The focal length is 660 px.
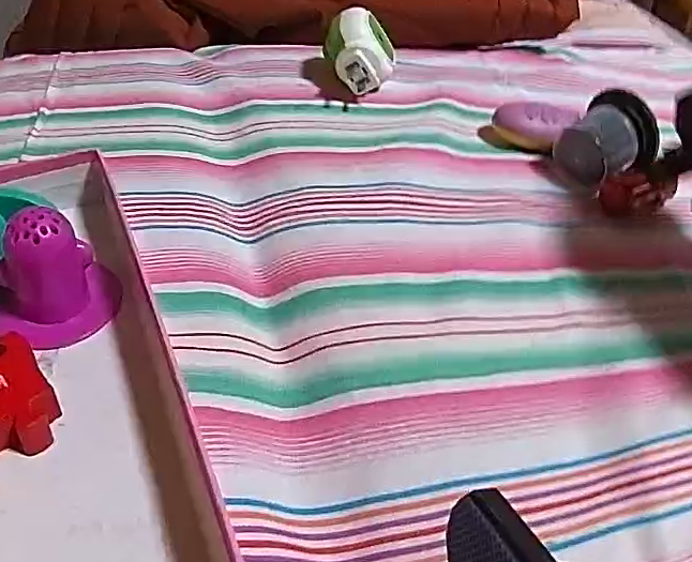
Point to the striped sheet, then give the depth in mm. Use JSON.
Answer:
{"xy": [447, 320], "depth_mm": 282}

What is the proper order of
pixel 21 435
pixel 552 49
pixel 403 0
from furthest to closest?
pixel 552 49 > pixel 403 0 > pixel 21 435

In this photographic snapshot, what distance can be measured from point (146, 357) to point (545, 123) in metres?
0.31

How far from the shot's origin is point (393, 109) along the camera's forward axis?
44.4cm

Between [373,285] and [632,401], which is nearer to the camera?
[632,401]

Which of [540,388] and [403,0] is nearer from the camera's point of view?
[540,388]

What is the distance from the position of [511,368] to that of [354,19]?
0.931 ft

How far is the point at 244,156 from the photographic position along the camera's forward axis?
38.0cm

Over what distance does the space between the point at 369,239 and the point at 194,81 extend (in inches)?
8.48

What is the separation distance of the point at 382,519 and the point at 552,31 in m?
0.50

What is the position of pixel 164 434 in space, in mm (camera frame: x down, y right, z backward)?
(52, -60, -211)

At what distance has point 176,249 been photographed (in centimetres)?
29.6

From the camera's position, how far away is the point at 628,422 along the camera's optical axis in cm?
25.1

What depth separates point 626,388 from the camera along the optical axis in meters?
0.27

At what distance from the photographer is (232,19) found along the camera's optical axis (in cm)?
51.4

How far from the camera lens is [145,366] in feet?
0.76

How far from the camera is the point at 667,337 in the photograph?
299mm

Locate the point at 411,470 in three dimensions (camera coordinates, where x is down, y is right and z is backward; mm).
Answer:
(64, 25, -222)
